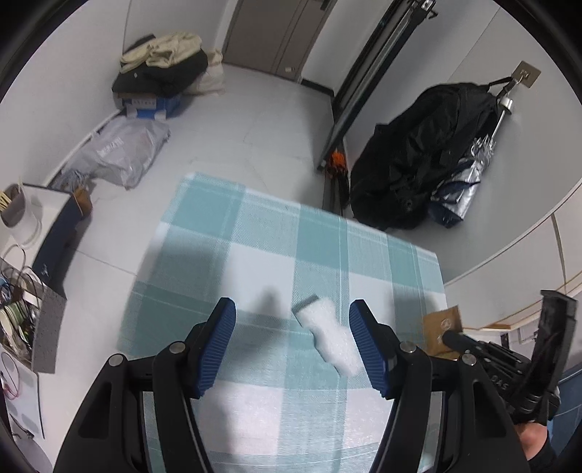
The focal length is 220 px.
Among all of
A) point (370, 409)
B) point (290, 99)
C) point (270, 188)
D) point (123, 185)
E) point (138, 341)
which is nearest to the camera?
point (138, 341)

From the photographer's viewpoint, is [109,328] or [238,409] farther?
[109,328]

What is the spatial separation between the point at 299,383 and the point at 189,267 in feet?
0.51

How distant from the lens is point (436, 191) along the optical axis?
377mm

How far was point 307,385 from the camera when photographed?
0.19 metres

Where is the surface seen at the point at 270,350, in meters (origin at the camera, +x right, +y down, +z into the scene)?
(-0.019, 0.097, 0.197)

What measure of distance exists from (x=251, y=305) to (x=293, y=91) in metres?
2.02

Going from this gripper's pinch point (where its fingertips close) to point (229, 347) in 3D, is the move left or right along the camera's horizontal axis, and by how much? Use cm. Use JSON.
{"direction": "left", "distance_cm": 5.5}

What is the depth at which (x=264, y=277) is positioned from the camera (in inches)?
9.14

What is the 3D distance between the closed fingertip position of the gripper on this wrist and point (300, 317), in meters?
0.09

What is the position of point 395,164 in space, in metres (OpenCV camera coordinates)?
(0.218, -0.172, 0.404)

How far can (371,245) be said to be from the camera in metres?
0.31

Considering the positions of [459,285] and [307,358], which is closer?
[307,358]

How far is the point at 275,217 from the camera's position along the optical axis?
0.899 feet

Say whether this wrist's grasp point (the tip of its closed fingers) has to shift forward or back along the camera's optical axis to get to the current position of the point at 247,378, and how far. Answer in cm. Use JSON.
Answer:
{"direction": "forward", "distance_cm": 4.6}

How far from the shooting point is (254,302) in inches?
8.47

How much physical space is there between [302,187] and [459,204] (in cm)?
72.1

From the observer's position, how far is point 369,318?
0.09 metres

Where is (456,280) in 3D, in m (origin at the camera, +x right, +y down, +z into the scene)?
(0.355, 0.069, 0.379)

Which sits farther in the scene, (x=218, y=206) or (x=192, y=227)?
(x=218, y=206)

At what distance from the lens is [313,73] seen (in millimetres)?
1730

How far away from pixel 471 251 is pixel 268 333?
41.0cm

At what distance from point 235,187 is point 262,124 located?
108.3 cm

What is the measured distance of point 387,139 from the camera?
0.45m

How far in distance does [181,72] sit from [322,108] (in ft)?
4.13

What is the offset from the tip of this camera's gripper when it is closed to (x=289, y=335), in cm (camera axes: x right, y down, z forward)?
(0.0, 5.2, 8.0)

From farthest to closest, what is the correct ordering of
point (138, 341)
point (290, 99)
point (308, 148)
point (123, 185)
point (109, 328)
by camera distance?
point (290, 99), point (308, 148), point (123, 185), point (109, 328), point (138, 341)
